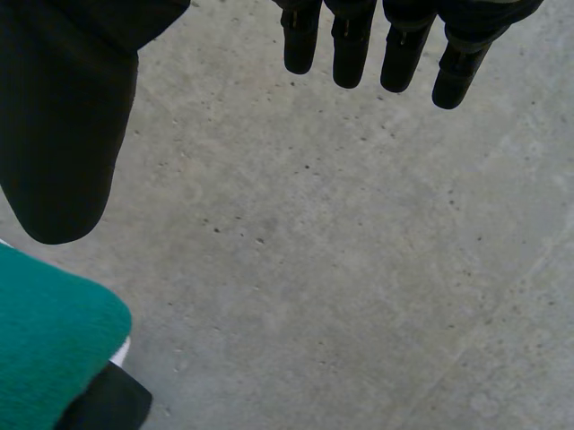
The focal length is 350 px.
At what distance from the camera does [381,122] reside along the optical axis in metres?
0.600

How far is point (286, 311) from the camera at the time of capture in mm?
630

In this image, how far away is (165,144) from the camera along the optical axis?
539 mm

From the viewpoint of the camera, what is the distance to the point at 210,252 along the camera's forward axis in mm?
583

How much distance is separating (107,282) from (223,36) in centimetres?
42.4

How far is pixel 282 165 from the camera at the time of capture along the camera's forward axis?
22.86 inches

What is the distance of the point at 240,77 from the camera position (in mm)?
543

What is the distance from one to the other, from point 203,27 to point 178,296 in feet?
1.386

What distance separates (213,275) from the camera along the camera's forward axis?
1.941ft

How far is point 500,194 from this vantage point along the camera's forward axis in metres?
0.673

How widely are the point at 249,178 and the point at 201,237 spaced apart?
124mm

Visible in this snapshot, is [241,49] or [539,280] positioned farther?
[539,280]

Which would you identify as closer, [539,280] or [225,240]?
[225,240]

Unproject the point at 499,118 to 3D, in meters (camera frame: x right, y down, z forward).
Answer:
(0.394, -0.171, 0.641)

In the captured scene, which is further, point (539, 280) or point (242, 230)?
point (539, 280)

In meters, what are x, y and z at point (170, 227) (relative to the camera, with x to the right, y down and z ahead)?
(-0.180, 0.024, 0.563)

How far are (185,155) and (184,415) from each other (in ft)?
1.517

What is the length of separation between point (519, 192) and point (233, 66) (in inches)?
22.92

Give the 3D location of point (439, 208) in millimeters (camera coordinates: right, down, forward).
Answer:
(287, -7, 652)

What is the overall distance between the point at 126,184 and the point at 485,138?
627mm

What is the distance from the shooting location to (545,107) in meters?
0.655
